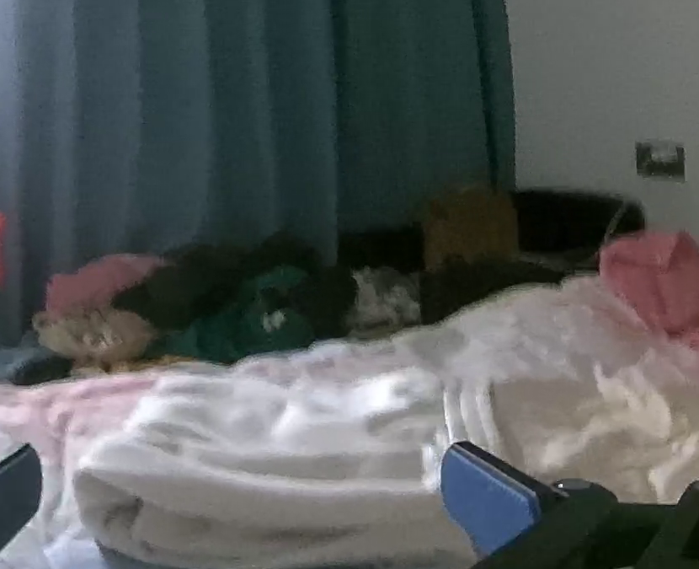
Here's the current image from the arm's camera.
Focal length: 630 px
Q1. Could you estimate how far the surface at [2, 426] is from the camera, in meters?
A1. Roughly 0.586 m

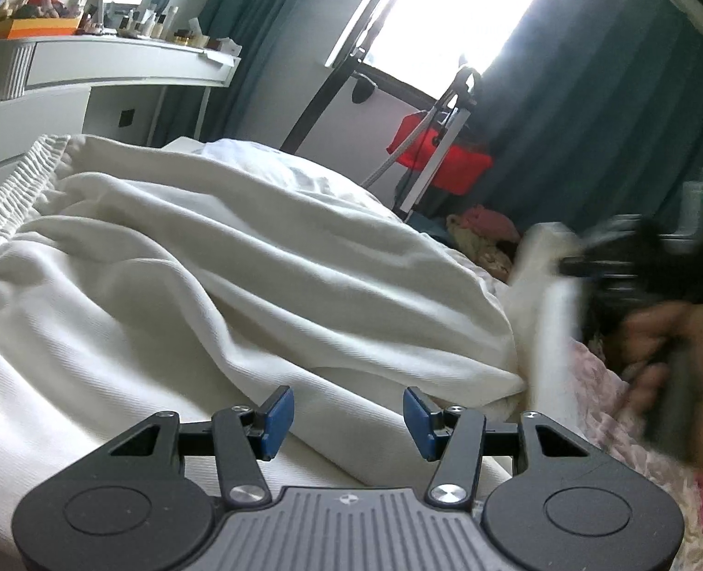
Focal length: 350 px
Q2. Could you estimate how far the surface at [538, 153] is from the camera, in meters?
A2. Roughly 1.278 m

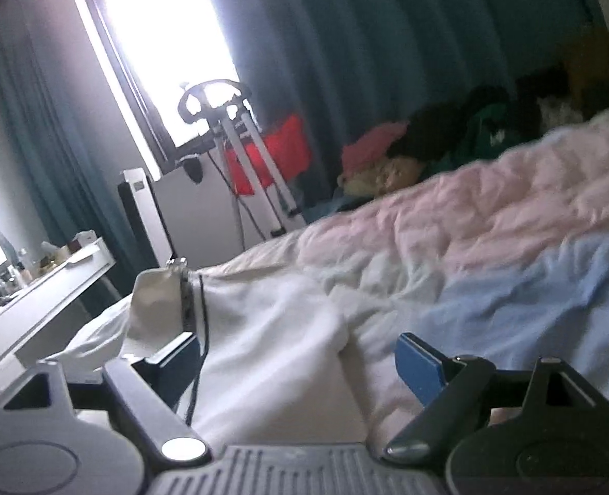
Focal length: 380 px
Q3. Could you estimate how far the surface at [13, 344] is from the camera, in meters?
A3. Roughly 1.106 m

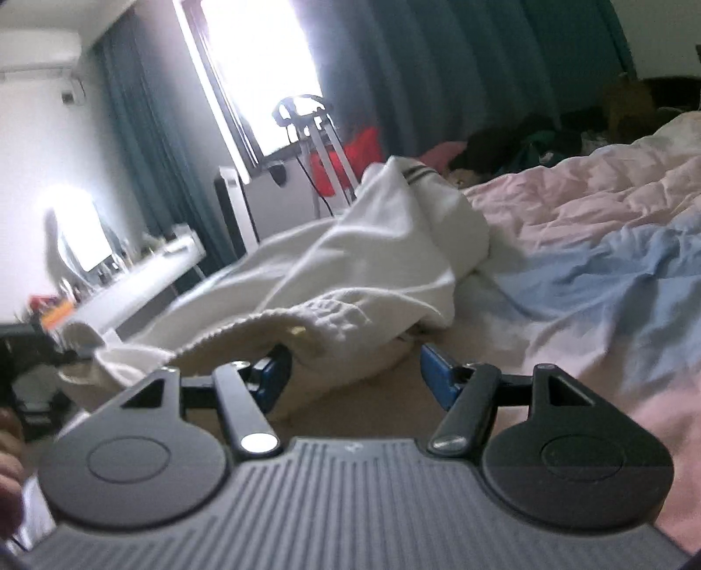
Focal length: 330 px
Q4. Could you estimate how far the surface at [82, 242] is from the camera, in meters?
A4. Roughly 0.957 m

